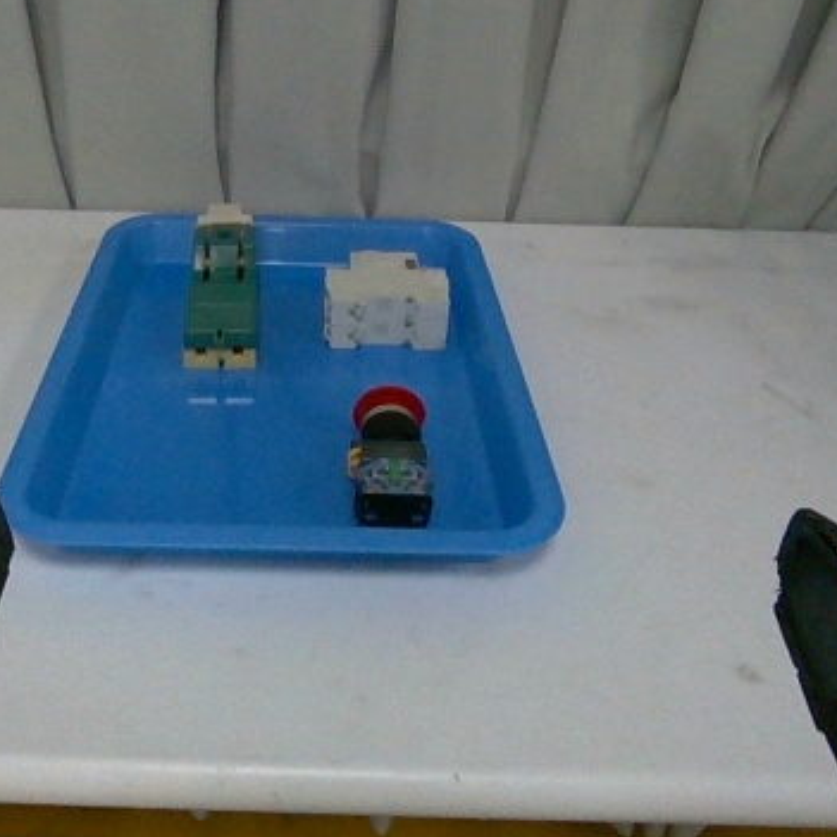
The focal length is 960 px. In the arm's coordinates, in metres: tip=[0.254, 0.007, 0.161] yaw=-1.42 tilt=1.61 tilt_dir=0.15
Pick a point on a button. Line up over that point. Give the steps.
Button: at (389, 461)
Spot straight below the gripper: below the image
Gap right in the image ≈ 0.043 m
Gap up in the image ≈ 0.292 m
Image right, in the arm's axes = (cos(yaw), sin(yaw)) = (cos(-1.42), sin(-1.42)) = (0.150, -0.989)
Image up, in the arm's axes = (-sin(yaw), cos(yaw)) = (0.989, 0.150)
Move = gap right · image right + gap up · image up = 0.043 · (0.150, -0.989) + 0.292 · (0.989, 0.150) = (0.295, 0.001) m
New position = tip + move = (0.254, 0.007) + (0.295, 0.001) = (0.549, 0.008) m
Length of the move = √(0.295² + 0.001²) = 0.295 m
Lined up to begin with (within 0.02 m)? 0.295 ≥ 0.02, so no
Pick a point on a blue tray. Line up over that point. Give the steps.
Blue tray: at (127, 461)
Spot straight below the gripper: below the image
Gap right in the image ≈ -0.091 m
Gap up in the image ≈ 0.328 m
Image right, in the arm's axes = (cos(yaw), sin(yaw)) = (cos(-1.42), sin(-1.42)) = (0.150, -0.989)
Image up, in the arm's axes = (-sin(yaw), cos(yaw)) = (0.989, 0.150)
Move = gap right · image right + gap up · image up = -0.091 · (0.150, -0.989) + 0.328 · (0.989, 0.150) = (0.311, 0.139) m
New position = tip + move = (0.254, 0.007) + (0.311, 0.139) = (0.565, 0.146) m
Length of the move = √(0.311² + 0.139²) = 0.341 m
Lined up to begin with (within 0.02 m)? 0.341 ≥ 0.02, so no
